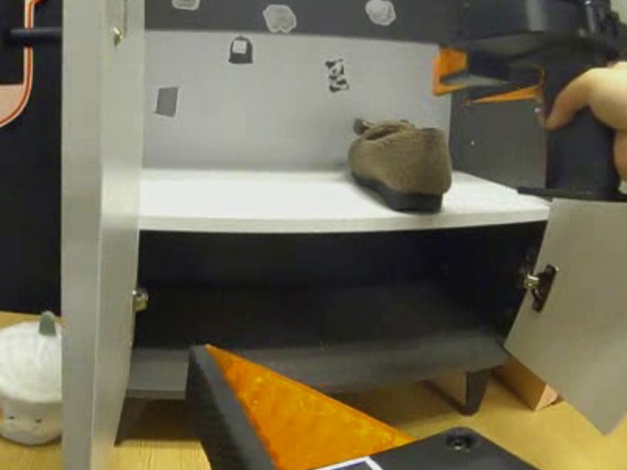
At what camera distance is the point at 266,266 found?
2.362 ft

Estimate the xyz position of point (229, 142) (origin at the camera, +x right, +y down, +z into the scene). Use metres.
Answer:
(-0.126, -0.158, 0.735)

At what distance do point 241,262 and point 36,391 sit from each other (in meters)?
0.350

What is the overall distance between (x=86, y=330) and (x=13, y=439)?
411mm

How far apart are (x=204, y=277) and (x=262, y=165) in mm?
210

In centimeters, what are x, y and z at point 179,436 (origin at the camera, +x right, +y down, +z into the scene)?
(-13.3, 28.7, 56.7)

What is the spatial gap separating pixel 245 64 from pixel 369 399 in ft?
1.916

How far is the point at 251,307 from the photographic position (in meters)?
0.652

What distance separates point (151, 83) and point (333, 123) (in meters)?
0.295

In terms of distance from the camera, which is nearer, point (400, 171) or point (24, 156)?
point (400, 171)

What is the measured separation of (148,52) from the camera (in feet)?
2.109

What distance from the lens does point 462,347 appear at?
2.028 feet

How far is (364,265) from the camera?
779 millimetres

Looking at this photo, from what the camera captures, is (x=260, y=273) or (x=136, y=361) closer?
(x=136, y=361)

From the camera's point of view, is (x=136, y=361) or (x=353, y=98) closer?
(x=136, y=361)

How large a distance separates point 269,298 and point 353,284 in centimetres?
14.3

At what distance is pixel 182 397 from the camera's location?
0.473 metres

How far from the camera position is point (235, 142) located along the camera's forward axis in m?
0.739

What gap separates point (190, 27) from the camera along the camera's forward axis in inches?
25.61

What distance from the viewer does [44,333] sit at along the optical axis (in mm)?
467

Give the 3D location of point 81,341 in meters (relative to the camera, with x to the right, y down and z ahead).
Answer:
(-0.097, 0.058, 0.202)
